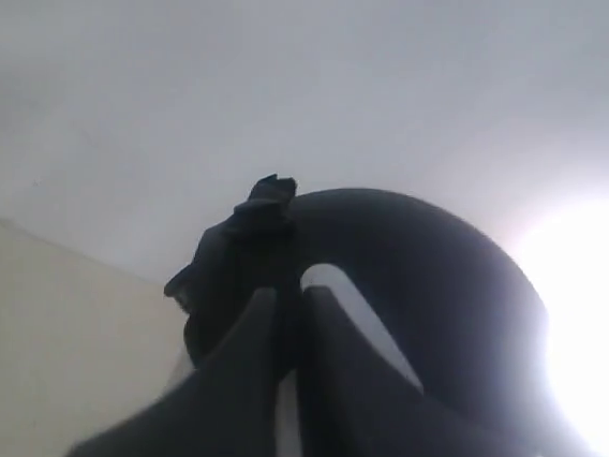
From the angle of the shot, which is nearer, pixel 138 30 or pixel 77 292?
pixel 138 30

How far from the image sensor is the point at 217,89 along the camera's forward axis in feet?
2.014

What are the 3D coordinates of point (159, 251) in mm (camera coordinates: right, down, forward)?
(-221, 35, 804)

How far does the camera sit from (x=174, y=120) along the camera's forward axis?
0.629 metres

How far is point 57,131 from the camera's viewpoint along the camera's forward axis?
1.888ft

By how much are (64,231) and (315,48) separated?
0.417m

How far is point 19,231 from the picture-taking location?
27.22 inches

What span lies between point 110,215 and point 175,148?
14.9 centimetres

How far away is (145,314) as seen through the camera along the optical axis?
0.812m

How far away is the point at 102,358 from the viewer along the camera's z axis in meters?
0.670

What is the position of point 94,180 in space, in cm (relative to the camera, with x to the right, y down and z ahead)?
(-26.5, -6.1, 66.7)

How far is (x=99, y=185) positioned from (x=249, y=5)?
306 millimetres

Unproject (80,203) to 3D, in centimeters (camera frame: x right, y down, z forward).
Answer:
(-29.3, -3.3, 69.2)

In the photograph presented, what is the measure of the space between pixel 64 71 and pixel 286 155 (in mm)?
315

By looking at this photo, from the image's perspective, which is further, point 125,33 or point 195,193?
point 195,193

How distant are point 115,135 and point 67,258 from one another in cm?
24.8

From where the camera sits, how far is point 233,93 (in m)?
0.628

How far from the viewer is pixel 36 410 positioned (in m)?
0.553

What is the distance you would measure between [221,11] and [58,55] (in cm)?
16.2

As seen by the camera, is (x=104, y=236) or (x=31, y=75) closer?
(x=31, y=75)

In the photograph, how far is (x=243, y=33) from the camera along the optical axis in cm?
55.8
